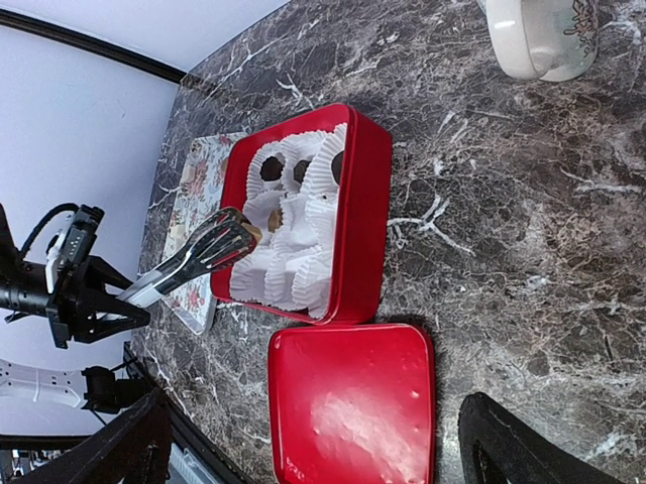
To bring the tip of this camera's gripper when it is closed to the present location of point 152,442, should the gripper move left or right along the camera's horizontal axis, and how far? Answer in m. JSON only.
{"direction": "left", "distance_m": 0.046}

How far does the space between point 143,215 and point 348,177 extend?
69.8cm

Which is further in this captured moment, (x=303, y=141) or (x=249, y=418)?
(x=249, y=418)

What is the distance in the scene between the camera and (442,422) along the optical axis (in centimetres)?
22.4

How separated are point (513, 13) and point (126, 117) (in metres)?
0.86

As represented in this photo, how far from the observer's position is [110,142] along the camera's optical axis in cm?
71.7

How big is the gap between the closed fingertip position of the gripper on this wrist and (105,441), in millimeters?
59

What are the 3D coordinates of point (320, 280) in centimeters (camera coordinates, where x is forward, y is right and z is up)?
(30.7, 0.6, -3.4)

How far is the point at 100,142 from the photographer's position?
0.70m

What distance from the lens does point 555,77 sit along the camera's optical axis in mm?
191

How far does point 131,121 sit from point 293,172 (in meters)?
0.62

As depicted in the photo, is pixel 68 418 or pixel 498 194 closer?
pixel 498 194

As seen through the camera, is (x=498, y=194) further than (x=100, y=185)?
No

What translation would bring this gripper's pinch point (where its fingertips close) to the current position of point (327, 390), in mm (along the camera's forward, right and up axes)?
(209, 13, -86)

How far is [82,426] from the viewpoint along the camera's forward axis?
2.180 ft

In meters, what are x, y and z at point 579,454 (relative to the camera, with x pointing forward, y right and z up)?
(0.148, 0.172, -0.137)

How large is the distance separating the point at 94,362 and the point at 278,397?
0.65 m

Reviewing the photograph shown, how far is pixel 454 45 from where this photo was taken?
10.31 inches

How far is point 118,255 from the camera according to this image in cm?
75.2

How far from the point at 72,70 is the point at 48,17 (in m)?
0.15

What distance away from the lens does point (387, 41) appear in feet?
1.05

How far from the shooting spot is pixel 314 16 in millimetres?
421

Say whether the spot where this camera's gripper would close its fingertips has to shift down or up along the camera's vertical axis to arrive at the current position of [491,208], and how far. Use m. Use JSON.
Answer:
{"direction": "up", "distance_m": 0.077}

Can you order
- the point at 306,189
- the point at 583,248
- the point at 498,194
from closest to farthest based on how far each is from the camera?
the point at 583,248, the point at 498,194, the point at 306,189

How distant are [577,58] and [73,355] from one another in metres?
1.01

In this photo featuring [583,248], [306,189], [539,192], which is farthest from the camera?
[306,189]

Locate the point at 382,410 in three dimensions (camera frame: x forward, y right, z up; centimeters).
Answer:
(25.9, 5.6, -13.9)
